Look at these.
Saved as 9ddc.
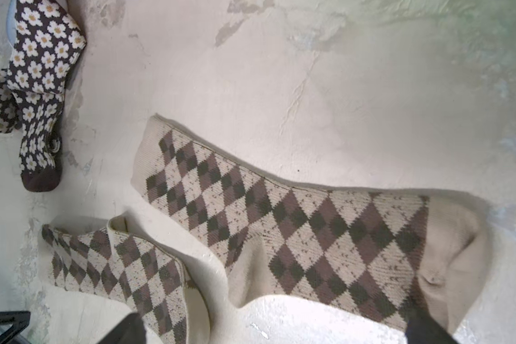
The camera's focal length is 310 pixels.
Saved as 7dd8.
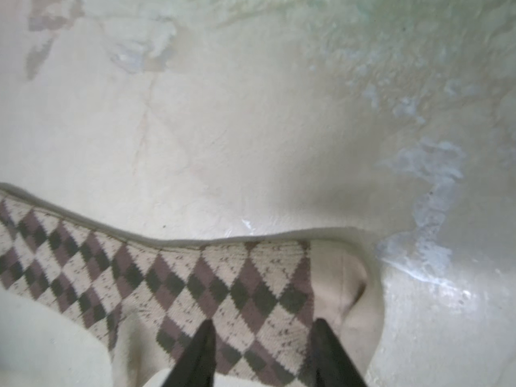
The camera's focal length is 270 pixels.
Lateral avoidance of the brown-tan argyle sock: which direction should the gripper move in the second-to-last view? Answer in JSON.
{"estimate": "right"}
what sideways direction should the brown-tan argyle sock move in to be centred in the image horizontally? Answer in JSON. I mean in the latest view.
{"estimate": "right"}
